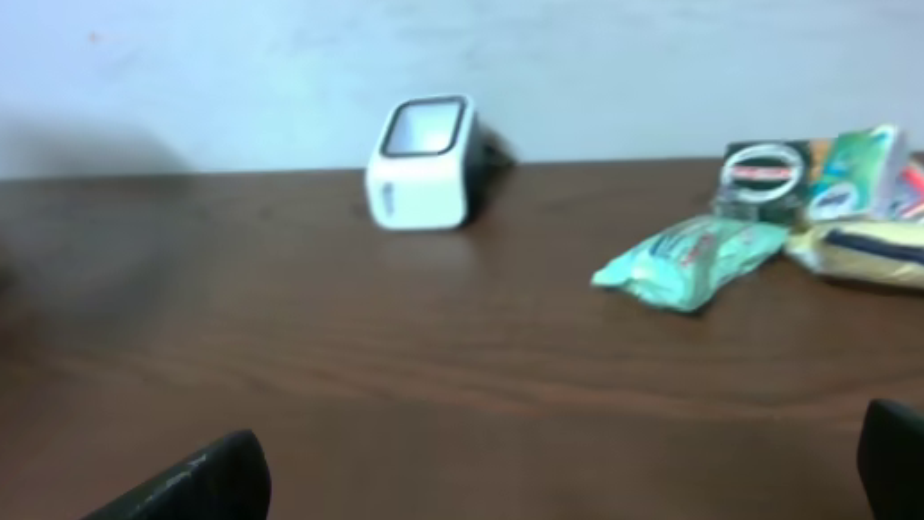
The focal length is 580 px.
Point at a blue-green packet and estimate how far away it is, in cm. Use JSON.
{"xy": [672, 270], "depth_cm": 37.1}
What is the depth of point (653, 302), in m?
0.383
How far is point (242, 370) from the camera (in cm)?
38.6
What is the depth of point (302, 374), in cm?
37.6
